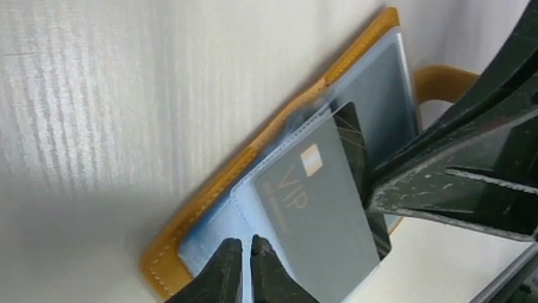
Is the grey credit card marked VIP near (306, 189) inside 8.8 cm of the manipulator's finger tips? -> yes
